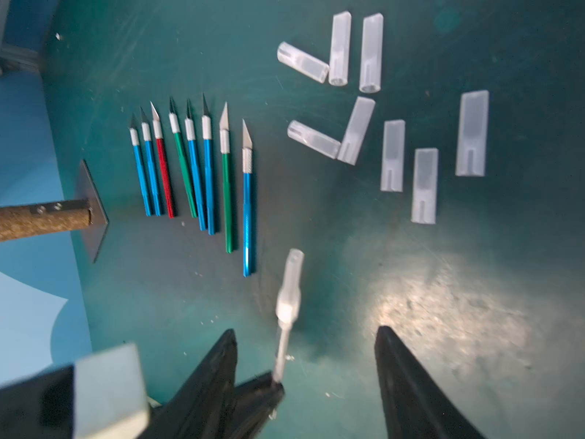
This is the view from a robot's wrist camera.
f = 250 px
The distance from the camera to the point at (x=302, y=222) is 20.2 centimeters.
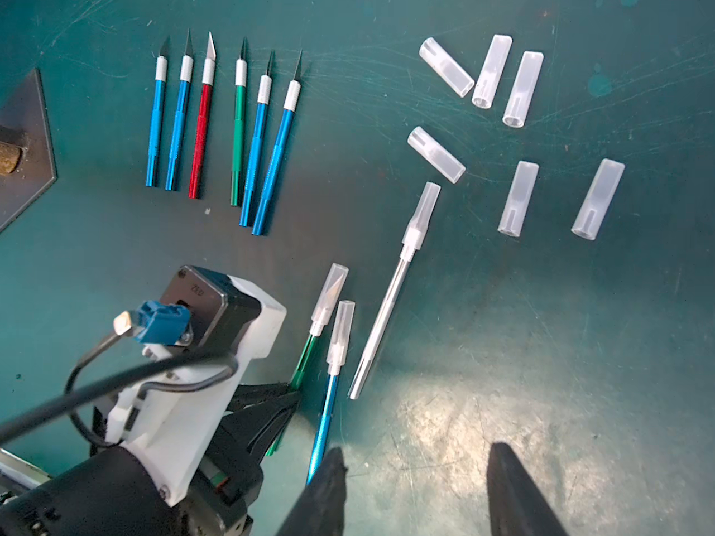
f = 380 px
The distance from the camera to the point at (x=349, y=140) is 27.4 centimeters.
